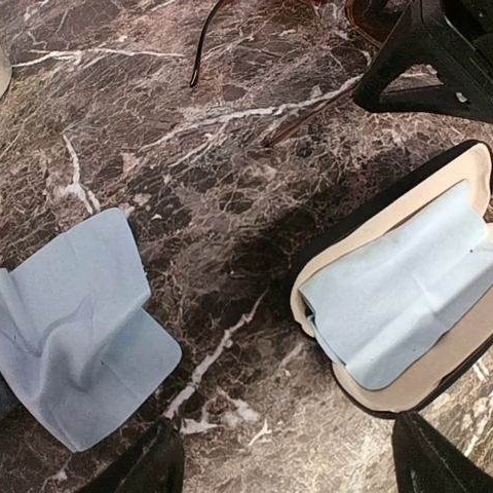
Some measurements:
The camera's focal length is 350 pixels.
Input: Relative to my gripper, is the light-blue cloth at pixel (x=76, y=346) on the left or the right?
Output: left
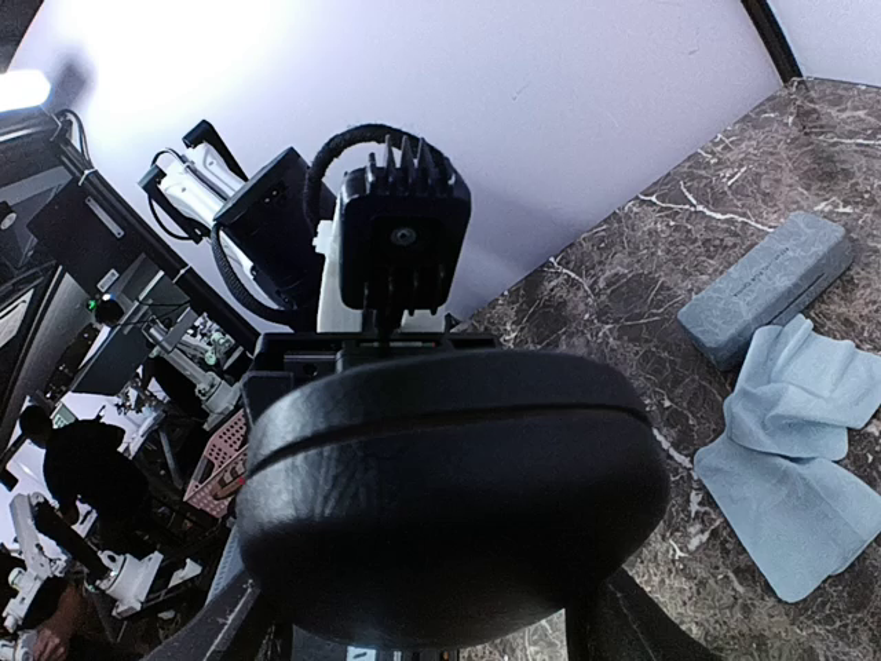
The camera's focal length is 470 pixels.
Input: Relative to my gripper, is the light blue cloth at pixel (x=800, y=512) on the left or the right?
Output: right
